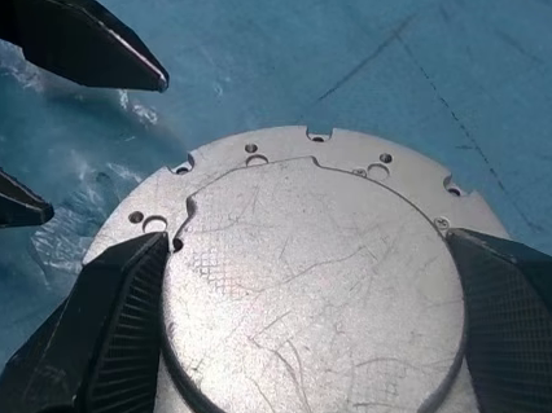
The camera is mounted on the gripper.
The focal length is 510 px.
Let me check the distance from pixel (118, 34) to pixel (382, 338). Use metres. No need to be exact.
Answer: 0.11
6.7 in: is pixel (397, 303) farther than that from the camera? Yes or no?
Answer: no
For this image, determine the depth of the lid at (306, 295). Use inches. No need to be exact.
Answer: 4
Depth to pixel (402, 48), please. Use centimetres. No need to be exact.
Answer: 20
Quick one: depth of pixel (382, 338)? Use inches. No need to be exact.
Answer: 4
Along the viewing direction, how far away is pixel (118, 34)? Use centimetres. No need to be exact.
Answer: 15
